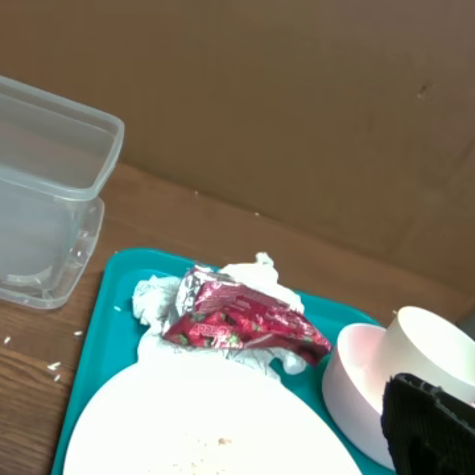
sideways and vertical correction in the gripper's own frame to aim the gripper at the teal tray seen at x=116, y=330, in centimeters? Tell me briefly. Shift 5.0 centimetres left and 13.7 centimetres down.
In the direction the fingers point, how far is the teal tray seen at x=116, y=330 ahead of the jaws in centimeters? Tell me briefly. 19.6 centimetres along the approach axis.
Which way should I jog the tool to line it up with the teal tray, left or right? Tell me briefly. Should be left.
